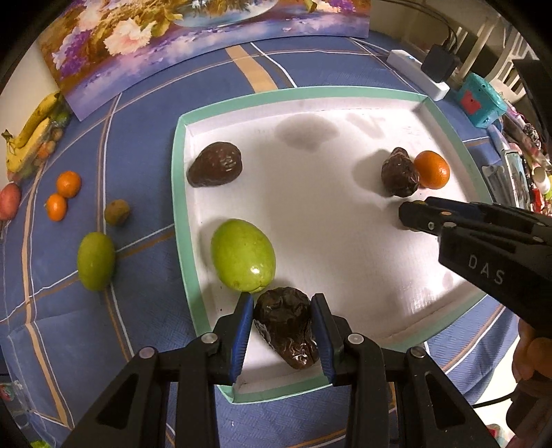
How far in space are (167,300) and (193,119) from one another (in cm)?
15.7

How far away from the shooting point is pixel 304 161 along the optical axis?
0.554ft

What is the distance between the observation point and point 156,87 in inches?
7.96

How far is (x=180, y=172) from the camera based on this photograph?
14.4 cm

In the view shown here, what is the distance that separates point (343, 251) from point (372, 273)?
2.9 centimetres

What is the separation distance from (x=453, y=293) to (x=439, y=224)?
0.10 m

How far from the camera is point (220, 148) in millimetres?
141

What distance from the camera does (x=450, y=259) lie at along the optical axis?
2.53 inches

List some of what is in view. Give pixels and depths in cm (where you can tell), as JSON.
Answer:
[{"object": "green mango", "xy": [243, 255], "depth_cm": 11.7}, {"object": "dark wrinkled avocado", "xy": [286, 327], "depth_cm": 10.7}, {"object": "kiwi", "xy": [117, 213], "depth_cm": 14.3}, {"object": "red fruit", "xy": [9, 202]}]

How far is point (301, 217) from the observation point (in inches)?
6.18

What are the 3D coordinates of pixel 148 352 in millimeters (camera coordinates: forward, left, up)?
(62, 50, -43)

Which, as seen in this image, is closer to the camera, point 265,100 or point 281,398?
point 281,398

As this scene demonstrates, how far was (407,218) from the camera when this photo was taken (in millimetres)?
136

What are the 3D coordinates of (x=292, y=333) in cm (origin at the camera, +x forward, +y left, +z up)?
(10.8, -0.7, -5.0)

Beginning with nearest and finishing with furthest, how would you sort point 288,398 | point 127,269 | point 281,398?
point 281,398
point 288,398
point 127,269

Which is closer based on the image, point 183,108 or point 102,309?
point 102,309

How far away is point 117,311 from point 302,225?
0.576 ft

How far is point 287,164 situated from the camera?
0.551 ft
